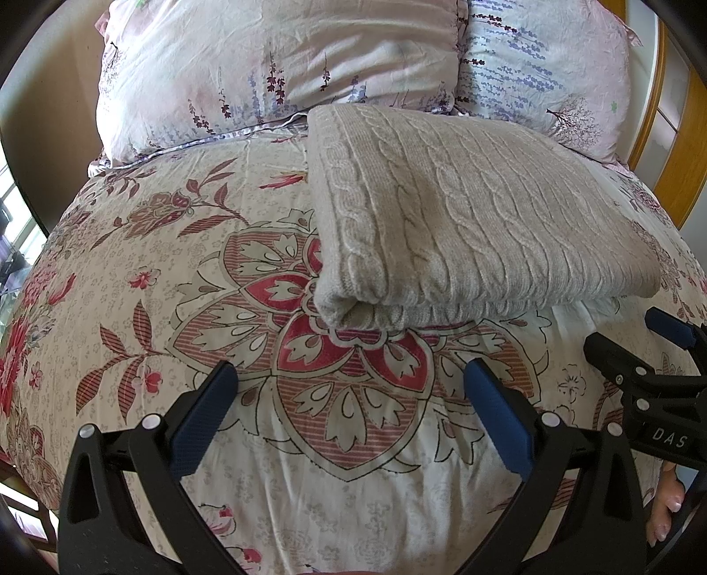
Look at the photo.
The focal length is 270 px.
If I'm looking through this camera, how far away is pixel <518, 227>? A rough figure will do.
0.12 m

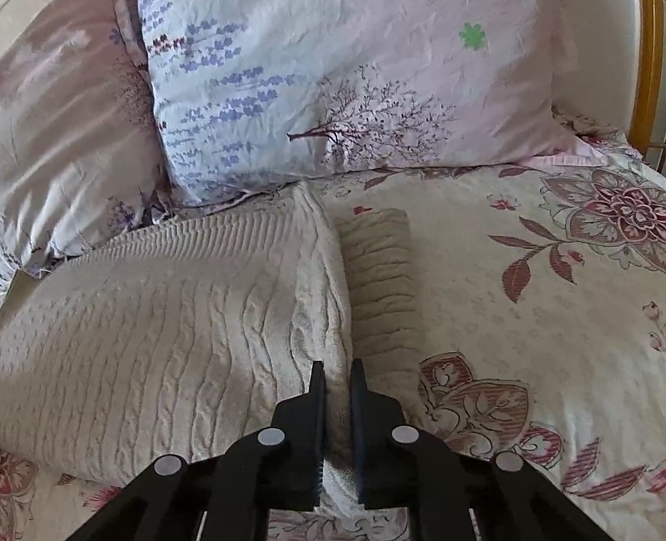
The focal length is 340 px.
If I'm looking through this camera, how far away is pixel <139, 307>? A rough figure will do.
0.22 m

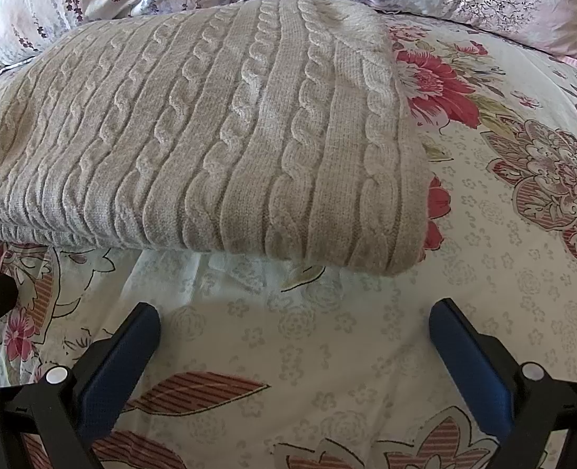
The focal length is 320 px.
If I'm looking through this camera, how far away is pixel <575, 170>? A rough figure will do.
0.15 m

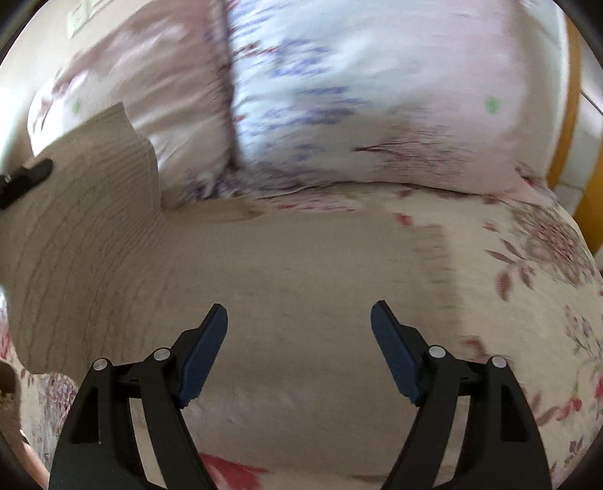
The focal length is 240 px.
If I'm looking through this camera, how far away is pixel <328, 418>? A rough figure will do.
0.11 m

